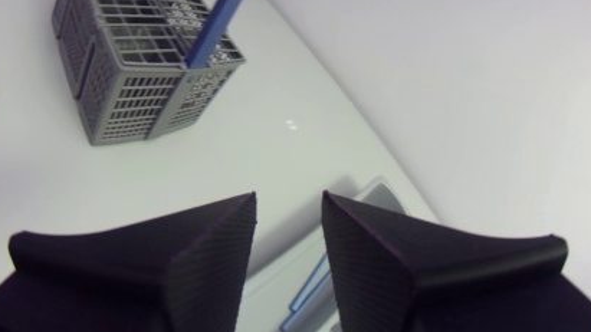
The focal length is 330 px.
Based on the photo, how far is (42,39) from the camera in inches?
11.31

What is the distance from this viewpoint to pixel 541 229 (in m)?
0.583

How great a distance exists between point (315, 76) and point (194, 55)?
48.3 centimetres

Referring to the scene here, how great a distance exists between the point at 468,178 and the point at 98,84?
70.0 cm

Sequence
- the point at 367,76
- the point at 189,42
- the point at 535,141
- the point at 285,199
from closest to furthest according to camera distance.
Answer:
the point at 189,42, the point at 285,199, the point at 535,141, the point at 367,76

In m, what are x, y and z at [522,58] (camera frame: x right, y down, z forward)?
(0.463, -0.198, 0.519)

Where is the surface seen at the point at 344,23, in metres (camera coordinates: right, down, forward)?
(0.117, -0.331, 0.709)

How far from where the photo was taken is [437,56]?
62.0 cm

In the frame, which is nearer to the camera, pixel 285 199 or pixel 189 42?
pixel 189 42

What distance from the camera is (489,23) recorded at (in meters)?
0.535

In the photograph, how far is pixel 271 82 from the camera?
56.8 centimetres

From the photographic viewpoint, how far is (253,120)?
0.478 meters

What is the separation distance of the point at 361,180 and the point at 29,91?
524mm

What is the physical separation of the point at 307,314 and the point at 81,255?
0.336 meters

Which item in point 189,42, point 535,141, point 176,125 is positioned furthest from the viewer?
point 535,141

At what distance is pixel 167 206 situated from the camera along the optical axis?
0.313m

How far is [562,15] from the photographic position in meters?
0.437

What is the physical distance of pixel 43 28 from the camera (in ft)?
0.964

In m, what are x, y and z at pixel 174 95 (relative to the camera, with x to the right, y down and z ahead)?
(-0.110, -0.061, 0.277)

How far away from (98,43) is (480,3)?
66.9cm

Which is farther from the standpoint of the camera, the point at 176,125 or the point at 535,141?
the point at 535,141

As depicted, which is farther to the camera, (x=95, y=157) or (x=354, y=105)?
(x=354, y=105)

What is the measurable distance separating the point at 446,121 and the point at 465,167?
0.366ft
